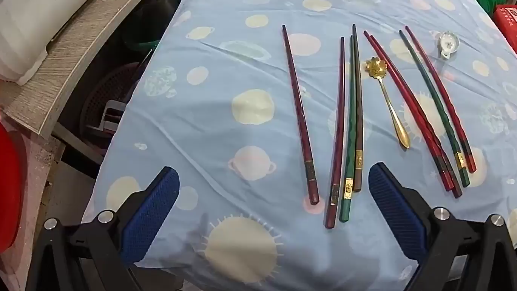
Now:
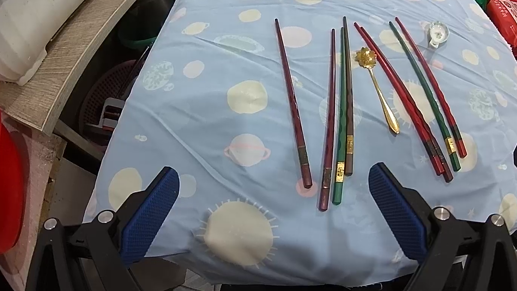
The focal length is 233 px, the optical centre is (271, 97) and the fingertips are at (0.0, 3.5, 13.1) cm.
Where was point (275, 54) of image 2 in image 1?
[283, 62]
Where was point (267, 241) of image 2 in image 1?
[271, 258]
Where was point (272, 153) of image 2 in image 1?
[278, 167]
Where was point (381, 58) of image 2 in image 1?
[392, 68]
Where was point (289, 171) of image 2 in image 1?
[295, 186]
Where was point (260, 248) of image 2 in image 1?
[263, 265]
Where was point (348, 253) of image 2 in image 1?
[355, 271]
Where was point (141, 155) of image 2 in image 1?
[140, 164]
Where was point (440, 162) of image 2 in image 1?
[450, 178]
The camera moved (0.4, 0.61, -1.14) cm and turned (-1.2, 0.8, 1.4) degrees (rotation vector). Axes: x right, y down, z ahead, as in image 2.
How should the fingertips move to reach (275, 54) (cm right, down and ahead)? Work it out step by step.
Match in image 1: (283, 62)
Lens distortion: small
Without the rotation = (283, 62) rotated by (1.2, -0.8, -1.4) degrees = (279, 57)
Parallax in x = 279 - 275 = 4 px, too small to triangulate
Depth ≈ 29.4 cm
Right of the camera ≈ 0.5 cm
Down from the camera ≈ -5.6 cm
Offset = (right, down, depth) - fingertips = (0.5, -5.6, 29.4) - (0.0, 3.5, 13.1) = (0.5, -9.1, 16.3) cm
Between the fingers? no
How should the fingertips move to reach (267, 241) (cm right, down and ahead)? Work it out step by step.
Match in image 1: (271, 258)
Lens distortion: too large to triangulate
Depth ≈ 17.1 cm
Right of the camera ≈ -0.3 cm
Down from the camera ≈ 12.2 cm
Offset = (right, down, depth) - fingertips = (-0.3, 12.2, 17.1) - (0.0, 3.5, 13.1) = (-0.3, 8.7, 4.0) cm
Between the fingers? no
